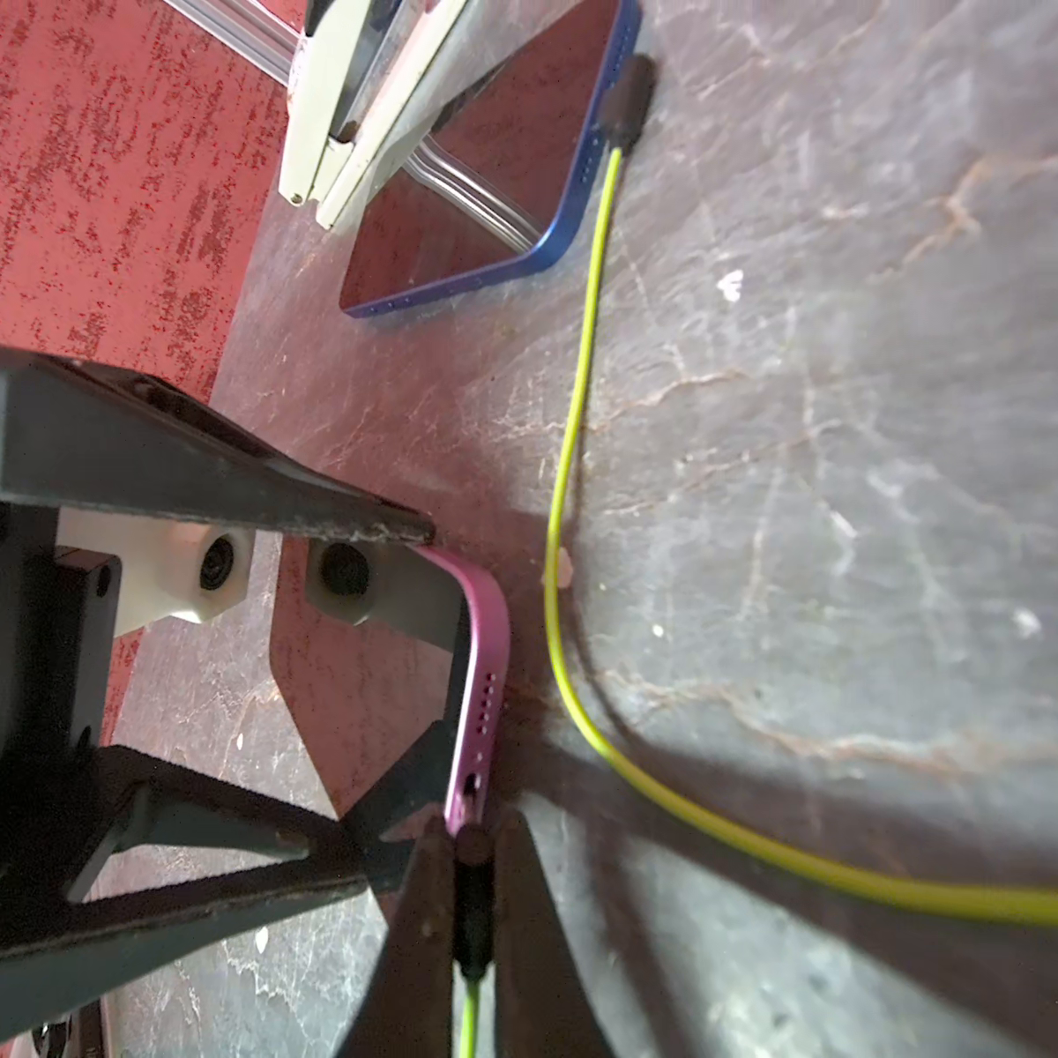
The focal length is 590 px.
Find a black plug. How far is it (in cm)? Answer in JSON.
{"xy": [622, 112], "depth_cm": 13.8}
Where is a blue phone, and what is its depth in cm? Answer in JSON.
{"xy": [475, 214], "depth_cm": 18.3}
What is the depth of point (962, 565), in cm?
7.0
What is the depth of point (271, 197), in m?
0.57
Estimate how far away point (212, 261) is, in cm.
61.5
